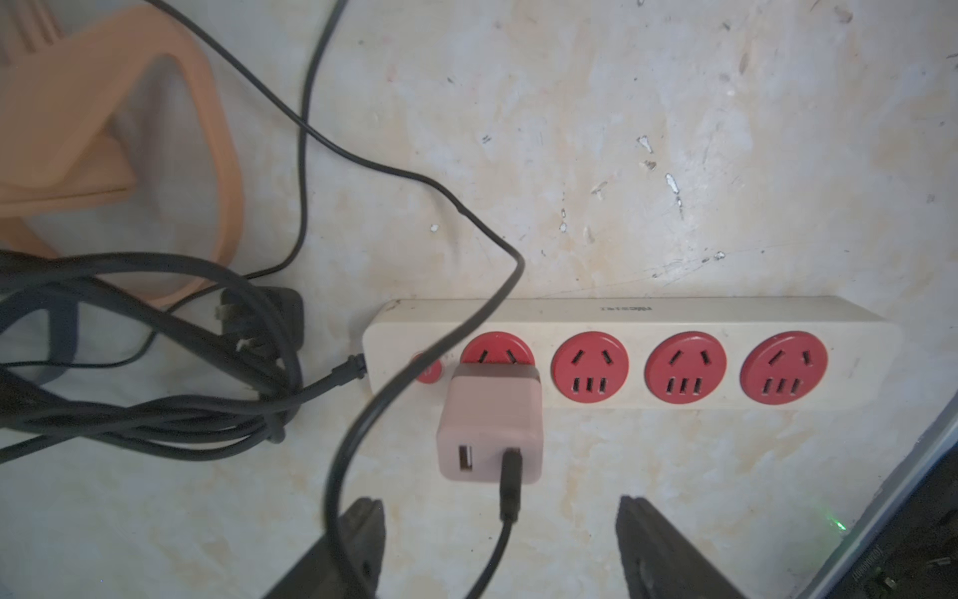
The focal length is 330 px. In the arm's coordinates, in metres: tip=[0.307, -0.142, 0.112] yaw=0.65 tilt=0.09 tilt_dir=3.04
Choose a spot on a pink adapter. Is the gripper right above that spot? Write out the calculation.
Pink adapter: at (490, 421)
Spot straight below the gripper: (497, 419)
Gap right in the picture ≈ -0.003 m
Gap up in the picture ≈ 0.000 m
Picture right, in the arm's axes = (cos(yaw), sin(yaw)) = (cos(0.65), sin(0.65)) = (0.796, 0.605)
Picture up, in the arm's axes = (-sin(yaw), cos(yaw)) = (-0.605, 0.796)
Move = gap right * picture right + gap up * picture up = -0.003 * (0.796, 0.605) + 0.000 * (-0.605, 0.796) = (-0.002, -0.002) m
Goal = tip + move = (0.307, -0.142) + (-0.002, -0.002) = (0.305, -0.144) m
Length of the move = sqrt((-0.002)^2 + (-0.002)^2) = 0.003 m
Lined up (within 0.02 m)? 0.003 < 0.02, so yes
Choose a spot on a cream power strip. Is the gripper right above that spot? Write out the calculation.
Cream power strip: at (647, 316)
Spot straight below the gripper: (497, 419)
Gap right in the picture ≈ 0.069 m
Gap up in the picture ≈ 0.022 m
Picture right, in the arm's axes = (cos(yaw), sin(yaw)) = (cos(0.65), sin(0.65)) = (0.796, 0.605)
Picture up, in the arm's axes = (-sin(yaw), cos(yaw)) = (-0.605, 0.796)
Move = gap right * picture right + gap up * picture up = 0.069 * (0.796, 0.605) + 0.022 * (-0.605, 0.796) = (0.042, 0.059) m
Goal = tip + move = (0.307, -0.142) + (0.042, 0.059) = (0.349, -0.083) m
Length of the move = sqrt(0.042^2 + 0.059^2) = 0.072 m
Lined up (within 0.02 m)? 0.072 >= 0.02, so no
